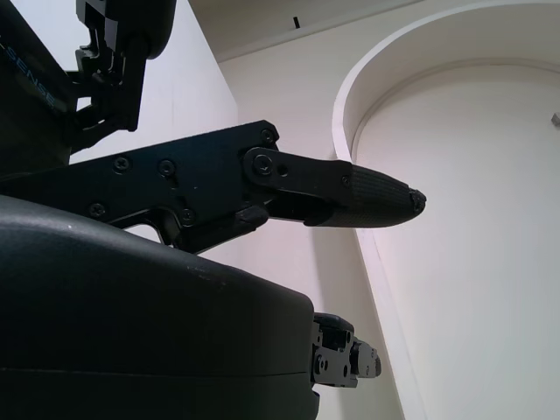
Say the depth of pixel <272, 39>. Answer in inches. approximately 57.9 in
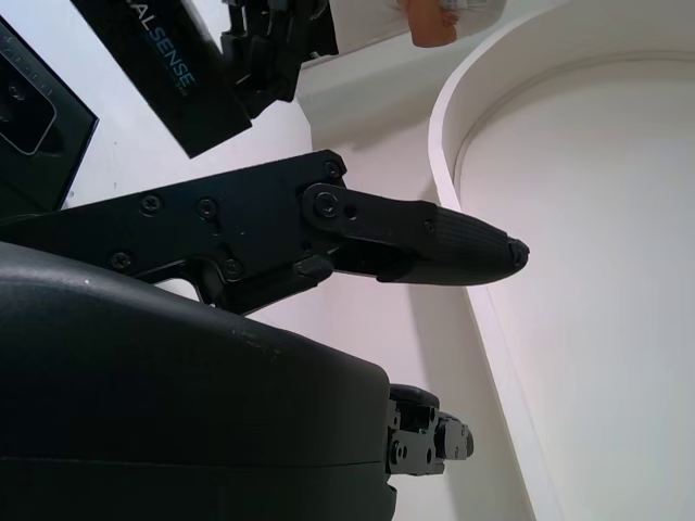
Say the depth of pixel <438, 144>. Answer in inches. approximately 39.6 in
